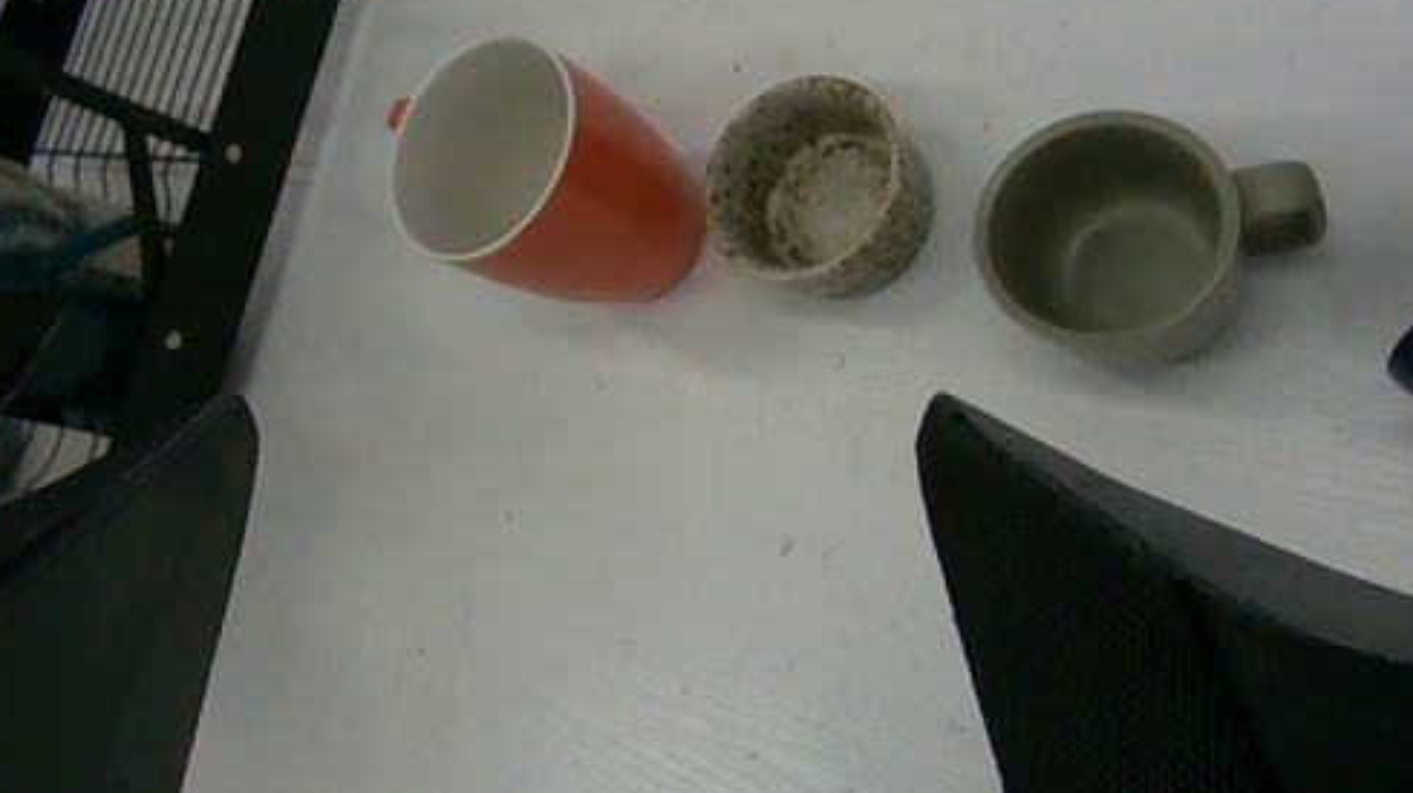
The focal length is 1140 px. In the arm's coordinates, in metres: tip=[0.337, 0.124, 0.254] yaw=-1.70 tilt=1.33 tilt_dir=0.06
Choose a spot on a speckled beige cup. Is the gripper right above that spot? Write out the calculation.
Speckled beige cup: at (820, 188)
Where the gripper would land: (1082, 565)
Offset right in the image ≈ -0.067 m
Offset up in the image ≈ 0.135 m
Image right, in the arm's axes = (cos(yaw), sin(yaw)) = (cos(-1.70), sin(-1.70)) = (-0.129, -0.992)
Image up, in the arm's axes = (-sin(yaw), cos(yaw)) = (0.992, -0.129)
Move = offset right × image right + offset up × image up = -0.067 × (-0.129, -0.992) + 0.135 × (0.992, -0.129) = (0.143, 0.049) m
Goal = tip + move = (0.337, 0.124) + (0.143, 0.049) = (0.480, 0.173) m
Length of the move = √(0.143² + 0.049²) = 0.151 m
Lined up (within 0.02 m)? 0.151 ≥ 0.02, so no
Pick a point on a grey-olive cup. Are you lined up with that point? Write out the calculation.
Grey-olive cup: at (1117, 232)
Where the gripper would land: (1082, 565)
Offset right in the image ≈ 0.027 m
Offset up in the image ≈ 0.094 m
Image right, in the arm's axes = (cos(yaw), sin(yaw)) = (cos(-1.70), sin(-1.70)) = (-0.129, -0.992)
Image up, in the arm's axes = (-sin(yaw), cos(yaw)) = (0.992, -0.129)
Move = offset right × image right + offset up × image up = 0.027 × (-0.129, -0.992) + 0.094 × (0.992, -0.129) = (0.090, -0.039) m
Goal = tip + move = (0.337, 0.124) + (0.090, -0.039) = (0.427, 0.085) m
Length of the move = √(0.090² + (-0.039)²) = 0.098 m
Lined up (within 0.02 m)? 0.098 ≥ 0.02, so no
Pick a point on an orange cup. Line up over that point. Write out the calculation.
Orange cup: at (589, 188)
Where the gripper would land: (1082, 565)
Offset right in the image ≈ -0.111 m
Offset up in the image ≈ 0.117 m
Image right, in the arm's axes = (cos(yaw), sin(yaw)) = (cos(-1.70), sin(-1.70)) = (-0.129, -0.992)
Image up, in the arm's axes = (-sin(yaw), cos(yaw)) = (0.992, -0.129)
Move = offset right × image right + offset up × image up = -0.111 × (-0.129, -0.992) + 0.117 × (0.992, -0.129) = (0.130, 0.095) m
Goal = tip + move = (0.337, 0.124) + (0.130, 0.095) = (0.467, 0.219) m
Length of the move = √(0.130² + 0.095²) = 0.161 m
Already lined up (within 0.02 m)? 0.161 ≥ 0.02, so no
